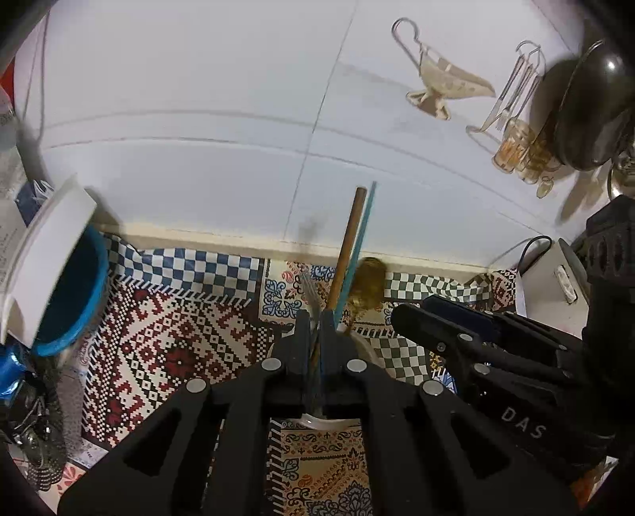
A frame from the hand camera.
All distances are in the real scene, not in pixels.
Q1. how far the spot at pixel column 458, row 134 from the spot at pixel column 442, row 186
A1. 7.1 centimetres

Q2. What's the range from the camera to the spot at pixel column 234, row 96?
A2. 16.4 centimetres

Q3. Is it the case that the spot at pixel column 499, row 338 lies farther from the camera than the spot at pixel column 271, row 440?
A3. no

